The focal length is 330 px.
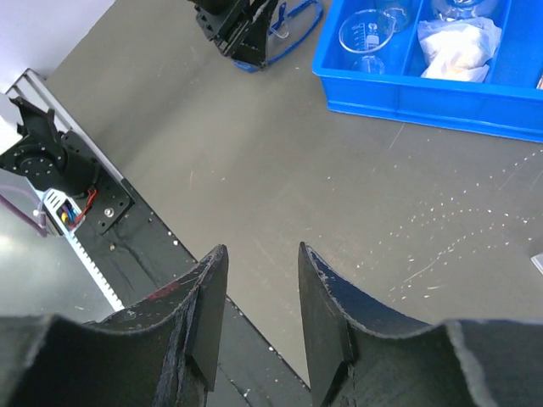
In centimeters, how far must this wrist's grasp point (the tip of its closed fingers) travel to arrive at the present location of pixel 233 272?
27.8

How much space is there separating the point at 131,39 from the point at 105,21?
8.9 cm

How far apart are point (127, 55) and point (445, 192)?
54.6 centimetres

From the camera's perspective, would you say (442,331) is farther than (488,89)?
No

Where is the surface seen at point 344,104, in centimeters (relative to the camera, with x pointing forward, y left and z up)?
(40.6, -8.9, 12.4)

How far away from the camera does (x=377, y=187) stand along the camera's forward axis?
38.9cm

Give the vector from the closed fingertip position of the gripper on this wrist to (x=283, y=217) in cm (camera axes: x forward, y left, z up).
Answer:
(26.6, -1.9, 0.6)

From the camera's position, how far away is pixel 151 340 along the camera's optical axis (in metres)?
0.049

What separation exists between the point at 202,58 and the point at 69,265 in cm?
37.5

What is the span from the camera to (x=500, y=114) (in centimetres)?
32.7

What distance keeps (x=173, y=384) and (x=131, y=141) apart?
1.698 ft

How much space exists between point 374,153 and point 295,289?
188 millimetres

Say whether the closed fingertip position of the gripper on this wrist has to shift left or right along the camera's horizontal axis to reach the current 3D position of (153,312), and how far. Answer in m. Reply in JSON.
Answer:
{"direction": "left", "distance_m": 0.024}

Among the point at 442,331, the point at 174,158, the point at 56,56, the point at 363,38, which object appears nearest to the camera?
the point at 442,331

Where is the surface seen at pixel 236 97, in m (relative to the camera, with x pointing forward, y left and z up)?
(0.479, 0.051, 0.157)

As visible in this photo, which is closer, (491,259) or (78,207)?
(491,259)

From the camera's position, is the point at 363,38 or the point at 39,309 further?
the point at 39,309

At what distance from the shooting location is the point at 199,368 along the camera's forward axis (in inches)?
3.27

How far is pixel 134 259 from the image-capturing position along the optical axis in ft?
1.510

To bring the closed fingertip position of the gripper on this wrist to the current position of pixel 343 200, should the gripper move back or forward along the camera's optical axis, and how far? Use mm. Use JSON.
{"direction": "forward", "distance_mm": 248}

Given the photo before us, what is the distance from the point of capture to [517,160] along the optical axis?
13.81 inches

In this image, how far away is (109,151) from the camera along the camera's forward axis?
0.530 m

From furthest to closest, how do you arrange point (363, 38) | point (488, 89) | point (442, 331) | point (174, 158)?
point (174, 158), point (363, 38), point (488, 89), point (442, 331)

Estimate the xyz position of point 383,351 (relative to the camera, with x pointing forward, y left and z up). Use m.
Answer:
(0.046, -0.016, -0.020)

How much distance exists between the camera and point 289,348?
375mm

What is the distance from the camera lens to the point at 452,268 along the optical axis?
34.5 centimetres

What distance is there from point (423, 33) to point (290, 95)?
17.3 cm
